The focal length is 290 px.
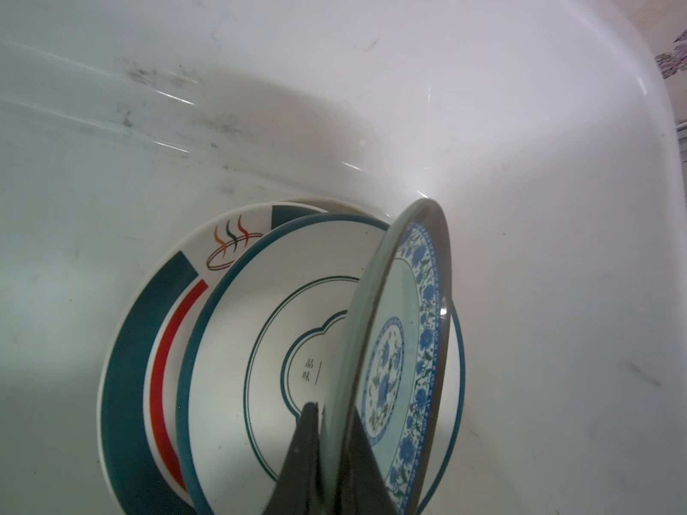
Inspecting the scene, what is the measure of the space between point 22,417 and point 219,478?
0.307ft

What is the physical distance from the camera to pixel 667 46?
1.053ft

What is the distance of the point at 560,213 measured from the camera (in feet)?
0.61

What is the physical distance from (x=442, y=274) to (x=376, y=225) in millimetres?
48

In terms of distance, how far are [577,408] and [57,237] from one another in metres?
0.29

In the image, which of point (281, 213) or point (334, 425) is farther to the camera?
point (281, 213)

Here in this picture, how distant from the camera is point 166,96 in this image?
0.16 meters

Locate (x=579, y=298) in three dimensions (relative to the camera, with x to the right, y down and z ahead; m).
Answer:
(0.137, 0.022, 0.174)

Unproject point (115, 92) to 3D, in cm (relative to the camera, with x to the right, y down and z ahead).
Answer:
(-12.4, -8.4, 15.0)

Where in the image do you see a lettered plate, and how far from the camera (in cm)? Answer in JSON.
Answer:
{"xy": [244, 347], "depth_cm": 14.7}

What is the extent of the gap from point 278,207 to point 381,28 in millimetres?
93

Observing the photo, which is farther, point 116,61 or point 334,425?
point 116,61

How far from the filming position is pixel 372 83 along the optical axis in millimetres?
156

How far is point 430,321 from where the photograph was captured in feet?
0.58

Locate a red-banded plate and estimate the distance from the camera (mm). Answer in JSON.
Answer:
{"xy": [133, 356], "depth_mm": 125}

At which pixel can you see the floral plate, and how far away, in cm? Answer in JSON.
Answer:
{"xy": [405, 347], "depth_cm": 16.5}

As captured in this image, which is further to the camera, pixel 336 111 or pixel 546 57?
pixel 336 111

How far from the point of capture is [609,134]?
16.8 cm

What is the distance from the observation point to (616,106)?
161mm

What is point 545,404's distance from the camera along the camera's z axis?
18.2 cm
